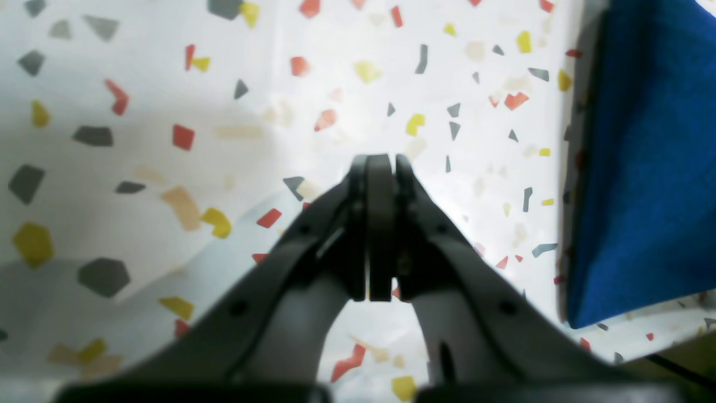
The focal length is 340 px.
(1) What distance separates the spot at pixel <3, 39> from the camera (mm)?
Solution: 113mm
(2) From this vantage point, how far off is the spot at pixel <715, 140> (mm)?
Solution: 211mm
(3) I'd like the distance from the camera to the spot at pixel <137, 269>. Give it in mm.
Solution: 133mm
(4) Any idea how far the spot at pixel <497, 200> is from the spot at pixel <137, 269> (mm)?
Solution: 173mm
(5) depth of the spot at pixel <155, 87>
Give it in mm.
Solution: 128mm
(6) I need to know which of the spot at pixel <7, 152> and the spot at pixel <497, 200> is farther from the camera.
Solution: the spot at pixel <497, 200>
